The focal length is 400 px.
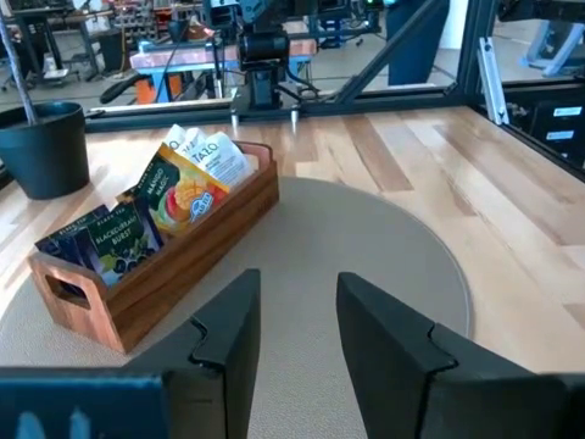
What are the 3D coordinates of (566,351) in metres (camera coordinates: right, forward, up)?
(0.174, 0.259, -0.085)

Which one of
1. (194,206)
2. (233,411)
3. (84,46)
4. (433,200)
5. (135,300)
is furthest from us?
(84,46)

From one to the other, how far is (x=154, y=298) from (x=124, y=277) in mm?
33

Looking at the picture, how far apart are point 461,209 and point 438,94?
469 millimetres

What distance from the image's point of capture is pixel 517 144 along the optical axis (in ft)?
1.892

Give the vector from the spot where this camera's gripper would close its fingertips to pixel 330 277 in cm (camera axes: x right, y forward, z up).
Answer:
(2.7, 21.6, -2.7)

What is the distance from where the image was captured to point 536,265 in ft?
1.124

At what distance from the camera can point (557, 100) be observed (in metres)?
0.825

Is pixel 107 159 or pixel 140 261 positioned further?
pixel 107 159

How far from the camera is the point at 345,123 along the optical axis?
0.711 m

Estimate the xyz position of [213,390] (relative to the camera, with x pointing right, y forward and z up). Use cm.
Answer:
(-1.0, 4.8, -2.1)

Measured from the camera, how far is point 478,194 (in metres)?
0.454

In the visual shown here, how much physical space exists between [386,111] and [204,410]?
2.544 feet

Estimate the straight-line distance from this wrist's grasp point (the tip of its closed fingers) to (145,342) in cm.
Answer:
21.3

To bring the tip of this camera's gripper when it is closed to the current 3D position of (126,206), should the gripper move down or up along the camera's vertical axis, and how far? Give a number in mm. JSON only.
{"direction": "up", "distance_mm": 30}

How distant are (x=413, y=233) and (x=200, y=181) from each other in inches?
8.03

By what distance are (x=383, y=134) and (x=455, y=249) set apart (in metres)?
0.329

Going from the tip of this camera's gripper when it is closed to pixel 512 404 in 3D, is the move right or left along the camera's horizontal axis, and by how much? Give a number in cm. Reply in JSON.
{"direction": "right", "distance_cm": 2.0}

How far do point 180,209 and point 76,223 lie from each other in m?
0.086

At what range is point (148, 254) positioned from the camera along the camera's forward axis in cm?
30.8

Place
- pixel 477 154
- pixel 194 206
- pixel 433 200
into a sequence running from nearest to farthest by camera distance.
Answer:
pixel 194 206 < pixel 433 200 < pixel 477 154

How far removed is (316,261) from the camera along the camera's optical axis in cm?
34.4

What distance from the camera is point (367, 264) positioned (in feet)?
1.111

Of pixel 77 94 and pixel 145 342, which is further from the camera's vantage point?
pixel 77 94

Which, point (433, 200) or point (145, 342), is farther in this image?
point (433, 200)

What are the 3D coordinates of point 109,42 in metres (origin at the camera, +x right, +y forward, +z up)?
(-1.840, 3.850, 1.778)

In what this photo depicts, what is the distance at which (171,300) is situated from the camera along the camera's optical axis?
0.307 metres
